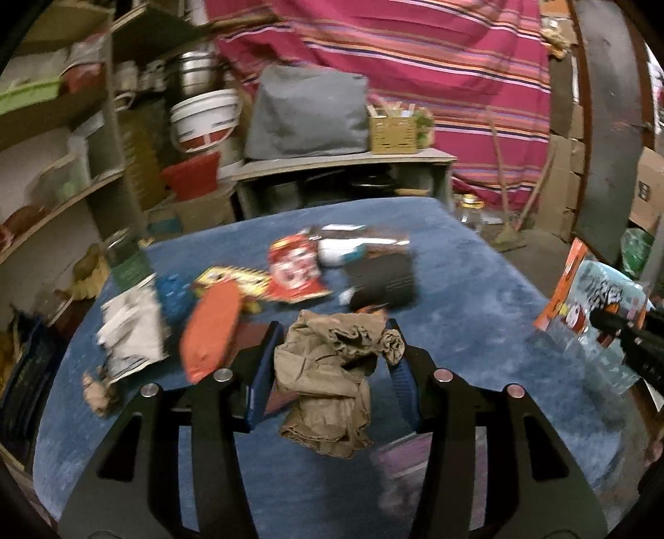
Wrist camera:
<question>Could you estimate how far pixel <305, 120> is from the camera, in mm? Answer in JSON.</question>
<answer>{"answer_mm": 780}</answer>
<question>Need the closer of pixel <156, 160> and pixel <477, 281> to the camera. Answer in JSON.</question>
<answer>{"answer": "pixel <477, 281>"}</answer>
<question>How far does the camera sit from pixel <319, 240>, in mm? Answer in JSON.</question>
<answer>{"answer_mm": 340}</answer>
